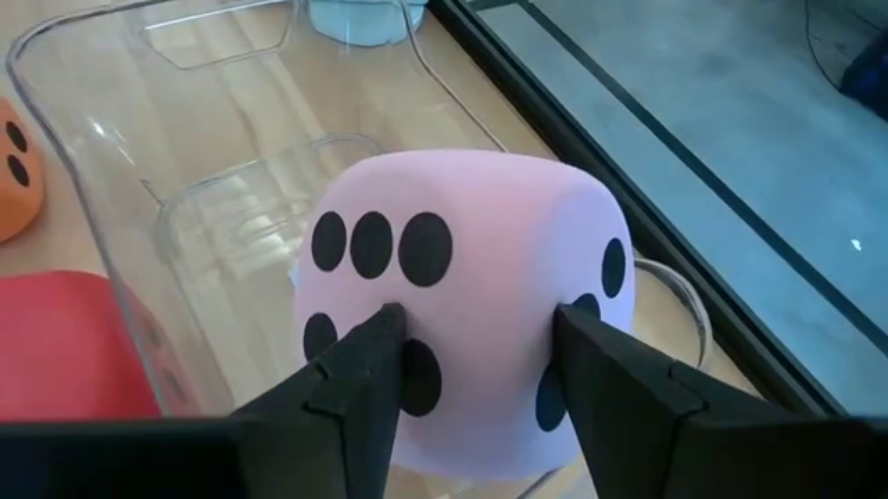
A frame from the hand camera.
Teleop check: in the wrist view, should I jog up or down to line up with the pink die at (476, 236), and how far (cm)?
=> Up by 2.3cm.
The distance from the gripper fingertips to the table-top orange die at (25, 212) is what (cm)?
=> Approx. 25.8cm.
